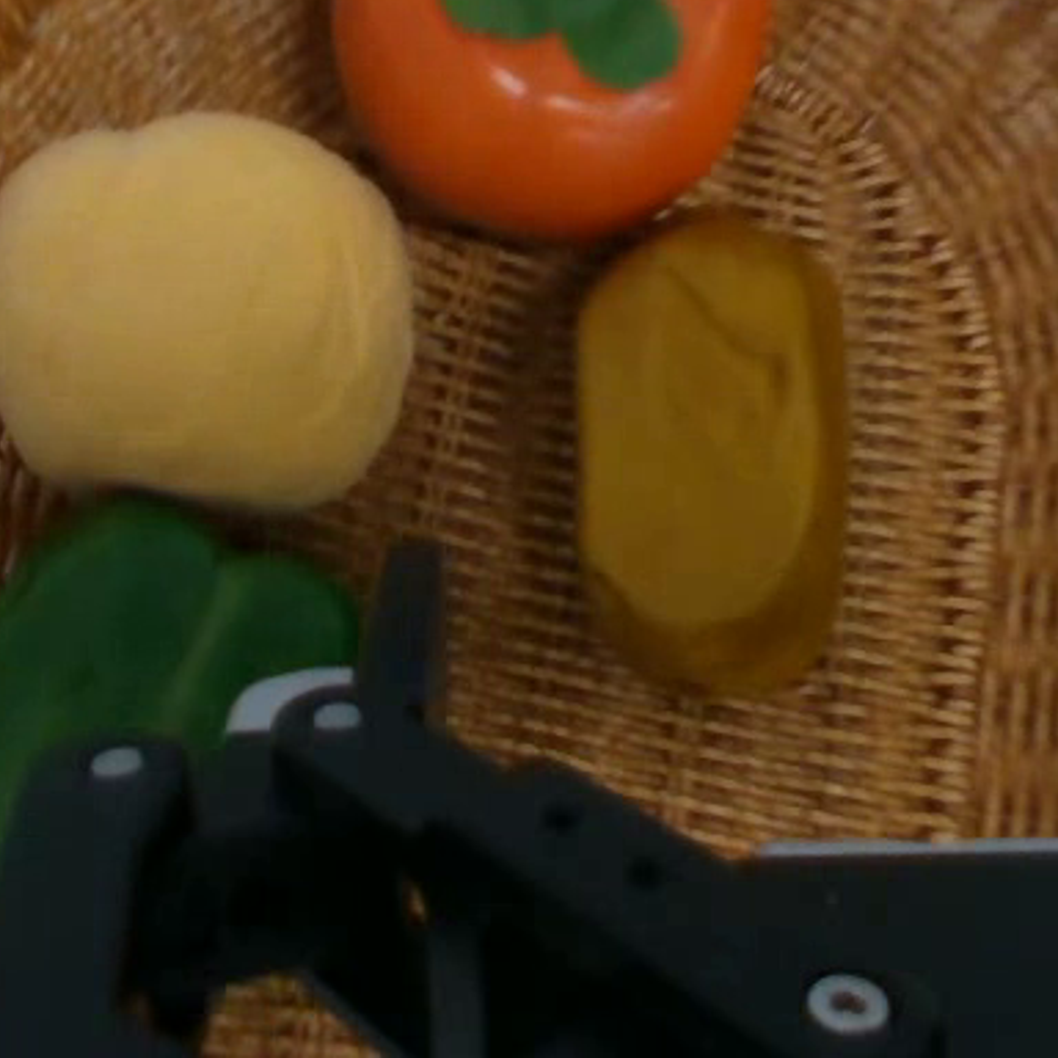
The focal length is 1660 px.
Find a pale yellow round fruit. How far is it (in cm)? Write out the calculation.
Location: (194, 279)
Edge pixels: (172, 492), (220, 115)
Size in the image = sqrt((220 - 172)^2 + (492 - 115)^2) = 380 px
True size ≈ 6.7 cm
Depth = focal length * true size / size in the image = 1660 * 6.7 / 380 = 29.3 cm
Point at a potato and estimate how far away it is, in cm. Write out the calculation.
Location: (709, 334)
Edge pixels: (713, 216), (713, 692)
Size in the image = 692 - 216 = 476 px
True size ≈ 8.8 cm
Depth = focal length * true size / size in the image = 1660 * 8.8 / 476 = 30.7 cm
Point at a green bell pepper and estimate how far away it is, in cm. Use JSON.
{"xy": [128, 629], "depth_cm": 28.0}
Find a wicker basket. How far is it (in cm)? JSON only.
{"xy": [1051, 147], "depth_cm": 34.3}
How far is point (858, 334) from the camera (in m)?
0.350
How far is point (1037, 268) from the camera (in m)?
0.347
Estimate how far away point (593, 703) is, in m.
0.328
